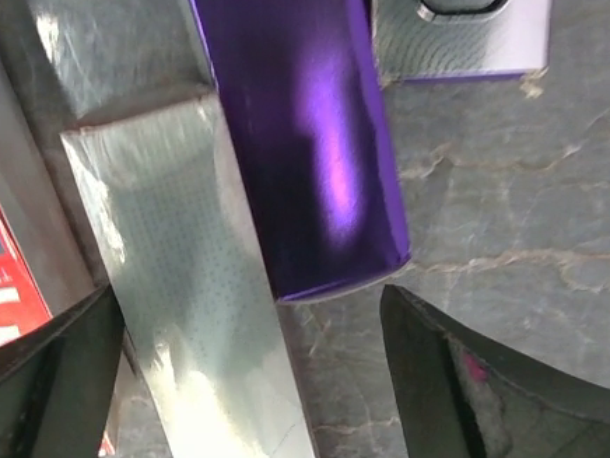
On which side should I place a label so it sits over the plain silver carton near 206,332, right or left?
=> left
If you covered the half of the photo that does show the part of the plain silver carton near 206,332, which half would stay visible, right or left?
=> right
